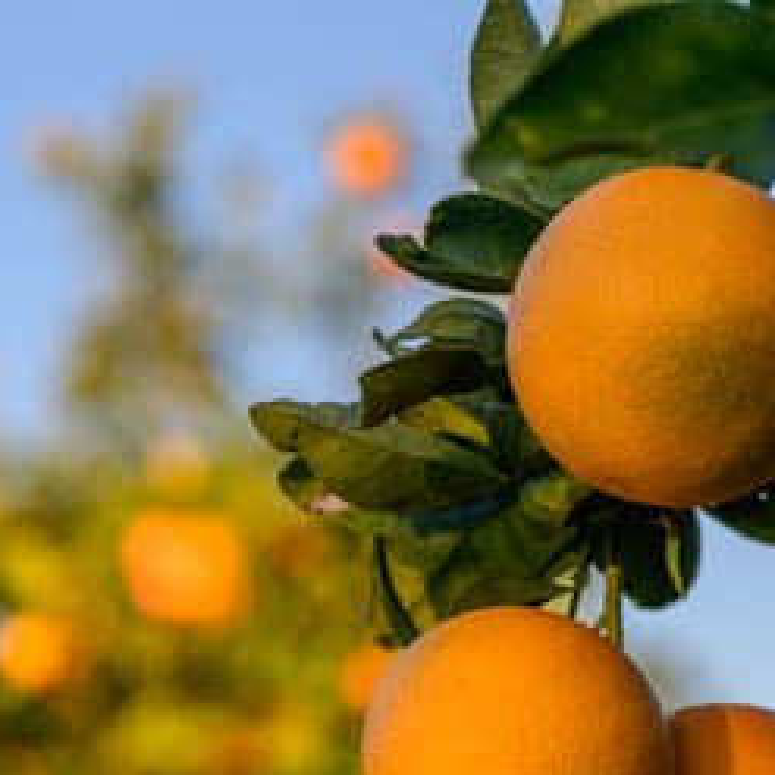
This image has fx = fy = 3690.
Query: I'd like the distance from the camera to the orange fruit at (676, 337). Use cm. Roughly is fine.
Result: The depth is 78 cm.
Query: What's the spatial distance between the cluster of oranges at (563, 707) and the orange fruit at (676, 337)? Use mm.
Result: About 95 mm apart.
